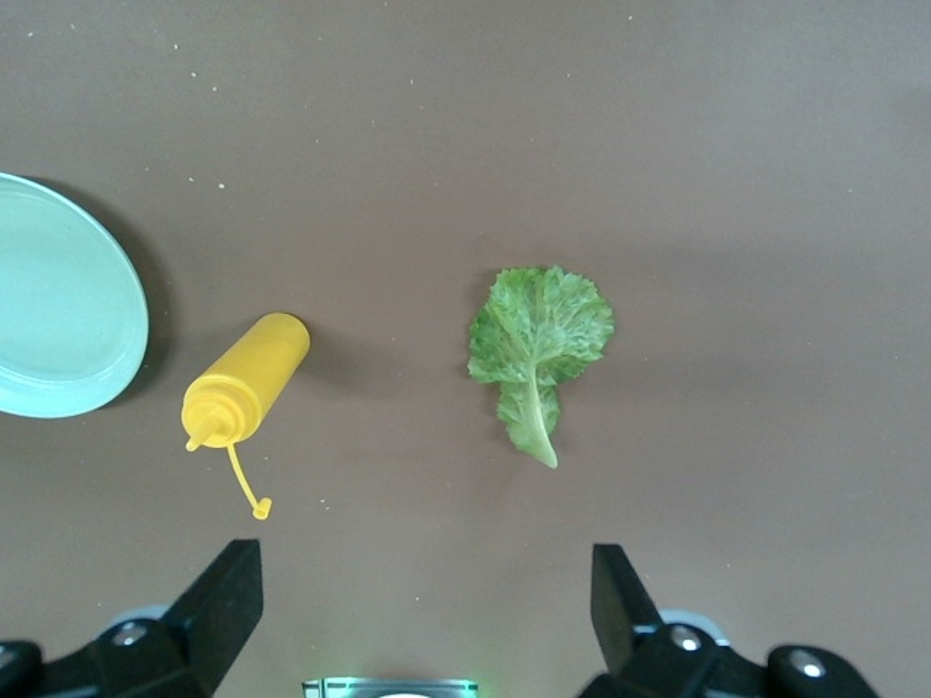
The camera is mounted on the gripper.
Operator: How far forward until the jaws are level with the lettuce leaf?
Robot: approximately 30.1cm
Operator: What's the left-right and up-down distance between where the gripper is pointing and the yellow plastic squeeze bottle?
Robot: left: 12.6cm, up: 1.5cm
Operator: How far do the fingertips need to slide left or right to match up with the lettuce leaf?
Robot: right: 7.5cm
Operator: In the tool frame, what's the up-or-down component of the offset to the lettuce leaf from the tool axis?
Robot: up: 4.8cm
